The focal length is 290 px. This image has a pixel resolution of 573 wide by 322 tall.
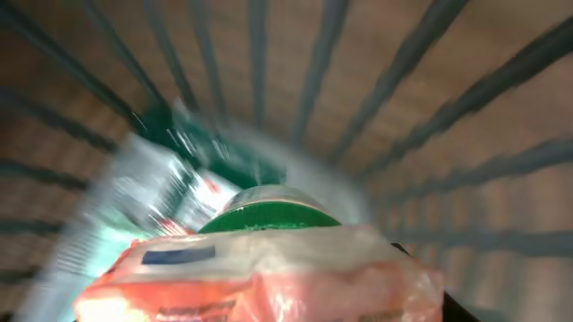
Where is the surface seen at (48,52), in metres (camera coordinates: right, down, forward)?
(-0.131, -0.060, 0.158)

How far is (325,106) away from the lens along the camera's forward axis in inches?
7.07

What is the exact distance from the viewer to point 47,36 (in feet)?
0.503

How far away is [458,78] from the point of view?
116 millimetres

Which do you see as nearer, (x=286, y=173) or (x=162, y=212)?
(x=162, y=212)

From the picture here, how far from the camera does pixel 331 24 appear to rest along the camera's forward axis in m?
0.120

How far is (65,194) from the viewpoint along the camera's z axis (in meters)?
0.212

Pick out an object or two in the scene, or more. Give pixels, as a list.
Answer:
- round green lid [268,215]
- soft pink-orange packet [260,277]

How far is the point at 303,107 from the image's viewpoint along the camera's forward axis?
7.57 inches

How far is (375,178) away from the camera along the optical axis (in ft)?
0.753

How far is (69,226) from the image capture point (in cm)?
22.3

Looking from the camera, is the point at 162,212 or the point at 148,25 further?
the point at 162,212

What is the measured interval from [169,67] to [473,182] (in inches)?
8.13

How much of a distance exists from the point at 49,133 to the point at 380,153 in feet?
0.706

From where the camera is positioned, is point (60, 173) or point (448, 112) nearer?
point (448, 112)

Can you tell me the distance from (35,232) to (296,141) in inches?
7.92

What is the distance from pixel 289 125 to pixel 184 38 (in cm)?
9.4

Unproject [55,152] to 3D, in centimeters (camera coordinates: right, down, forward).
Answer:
(-15.4, -0.6, 19.1)
